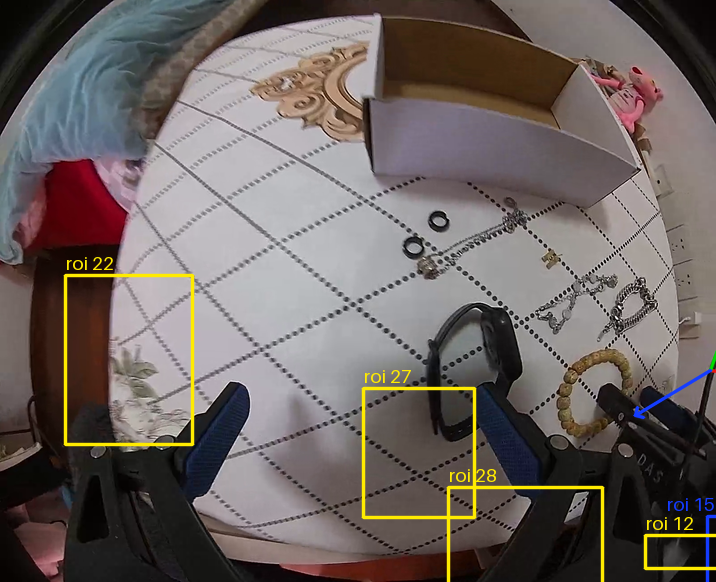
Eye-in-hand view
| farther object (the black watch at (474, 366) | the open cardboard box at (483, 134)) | the black watch |
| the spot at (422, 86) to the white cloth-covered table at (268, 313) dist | 9 inches |
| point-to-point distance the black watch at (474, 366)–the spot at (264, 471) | 6 inches |
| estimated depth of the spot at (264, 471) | 6 inches |
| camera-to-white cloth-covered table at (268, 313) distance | 6 inches |
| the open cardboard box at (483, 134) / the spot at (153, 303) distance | 10 inches |
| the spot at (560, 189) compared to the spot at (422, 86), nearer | the spot at (560, 189) |
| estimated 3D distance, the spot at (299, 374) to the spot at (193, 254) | 5 inches |
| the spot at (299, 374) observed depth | 6 inches |
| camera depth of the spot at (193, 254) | 7 inches |
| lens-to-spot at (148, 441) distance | 6 inches |
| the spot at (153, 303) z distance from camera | 7 inches |
